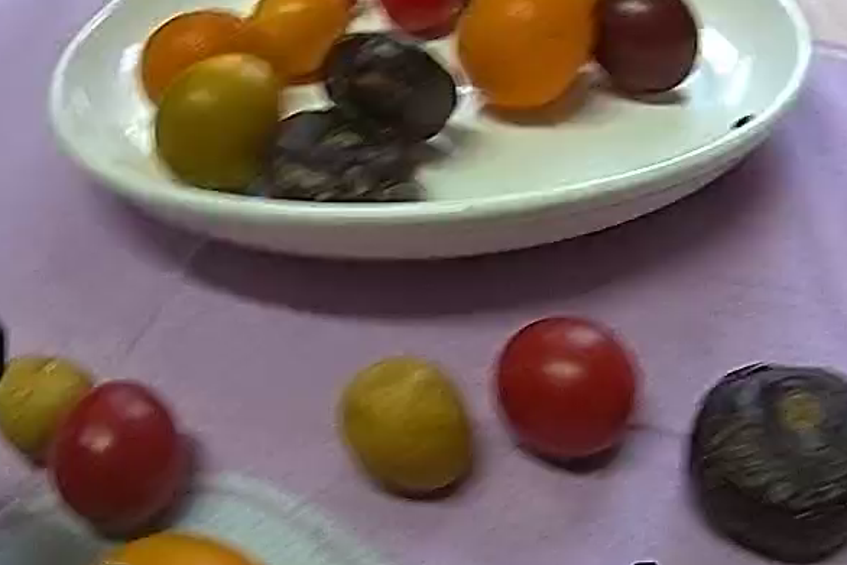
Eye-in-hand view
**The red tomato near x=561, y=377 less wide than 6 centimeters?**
Yes

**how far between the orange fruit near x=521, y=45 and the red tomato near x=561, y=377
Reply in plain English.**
Just about 12.1 centimeters.

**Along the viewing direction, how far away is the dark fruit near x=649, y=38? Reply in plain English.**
Around 26.0 centimeters.

